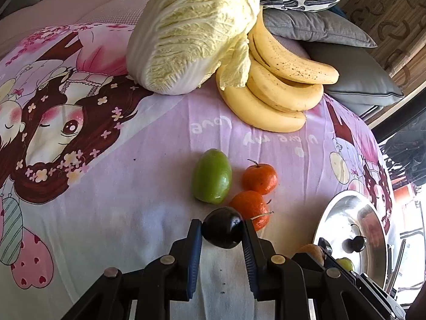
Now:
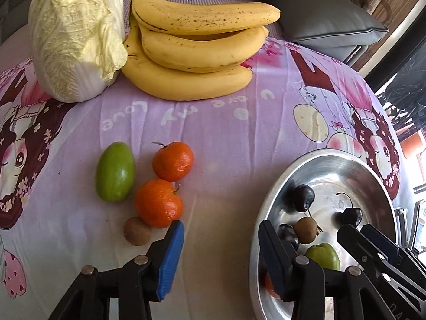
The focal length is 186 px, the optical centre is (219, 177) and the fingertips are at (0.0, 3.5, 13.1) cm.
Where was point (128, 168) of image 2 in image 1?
[228, 177]
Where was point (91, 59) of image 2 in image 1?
[210, 63]
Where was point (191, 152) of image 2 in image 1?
[276, 176]
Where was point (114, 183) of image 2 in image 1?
[216, 187]
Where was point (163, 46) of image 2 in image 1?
[264, 79]
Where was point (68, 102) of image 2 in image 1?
[149, 89]
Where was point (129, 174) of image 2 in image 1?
[228, 182]
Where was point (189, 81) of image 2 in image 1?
[270, 115]
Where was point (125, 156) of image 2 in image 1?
[228, 165]
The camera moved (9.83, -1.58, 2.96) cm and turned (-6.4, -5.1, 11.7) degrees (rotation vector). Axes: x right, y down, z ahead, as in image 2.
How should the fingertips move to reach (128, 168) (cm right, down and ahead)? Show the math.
In image 1: (228, 177)
Lens distortion: too large to triangulate
Depth ~ 14.0 cm
Right of the camera ~ -7.6 cm
Down from the camera ~ -0.7 cm
From the fingertips = (right, down, depth) - fingertips = (-7.6, -0.7, 14.0) - (0.0, 3.5, 13.1) = (-7.6, -4.2, 0.9) cm
Would the fingertips close on that exact spot? no
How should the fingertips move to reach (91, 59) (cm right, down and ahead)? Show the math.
In image 1: (210, 63)
Lens distortion: too large to triangulate
Depth ~ 11.4 cm
Right of the camera ~ -11.8 cm
Down from the camera ~ -10.8 cm
From the fingertips = (right, down, depth) - fingertips = (-11.8, -10.8, 11.4) - (0.0, 3.5, 13.1) = (-11.8, -14.3, -1.7) cm
Would the fingertips close on that exact spot? no
